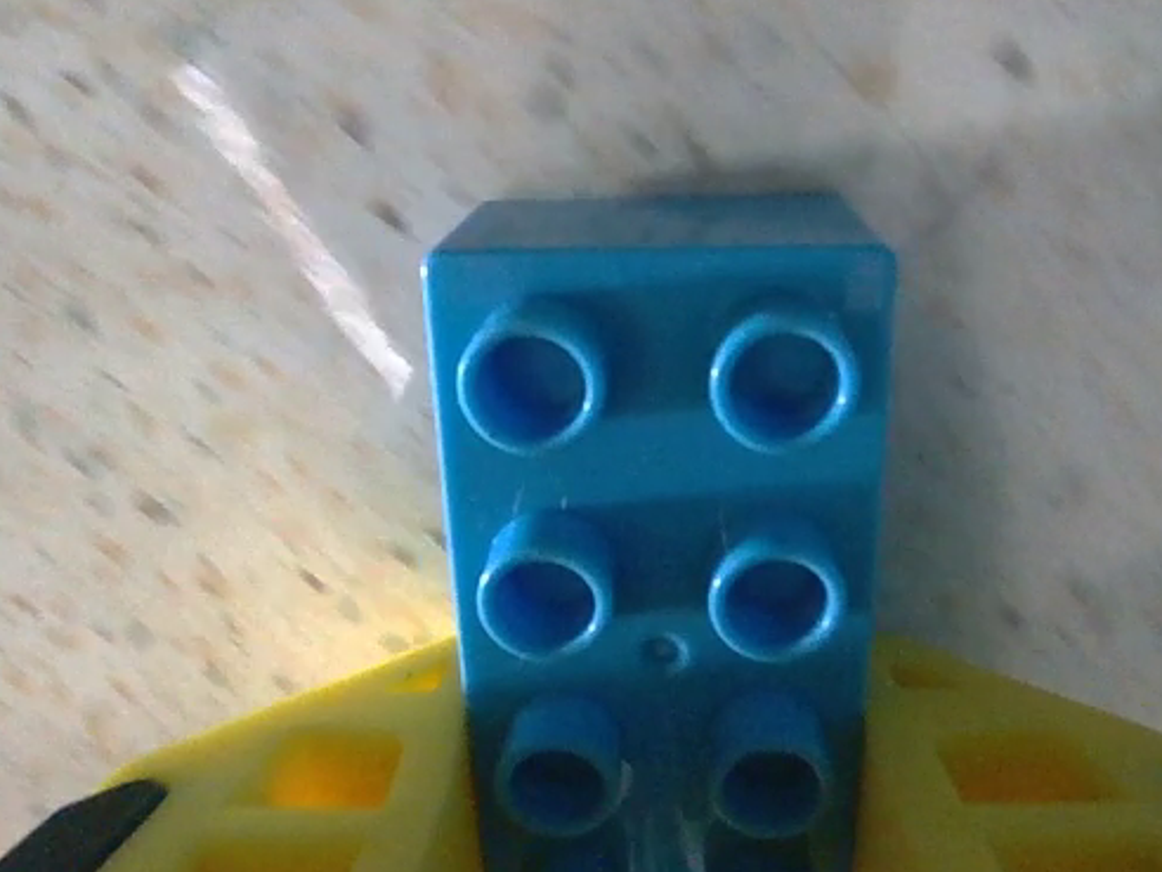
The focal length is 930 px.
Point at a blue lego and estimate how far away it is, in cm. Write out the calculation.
Position in the image: (662, 369)
Endpoints: (449, 544), (875, 544)
Size in the image = 875 − 449 = 426 px
Actual size ≈ 3.1 cm
Distance = focal length × actual size ÷ size in the image = 930 × 3.1 ÷ 426 = 6.8 cm
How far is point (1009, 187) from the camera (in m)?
0.079
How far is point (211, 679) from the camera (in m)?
0.099
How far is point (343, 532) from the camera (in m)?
0.092
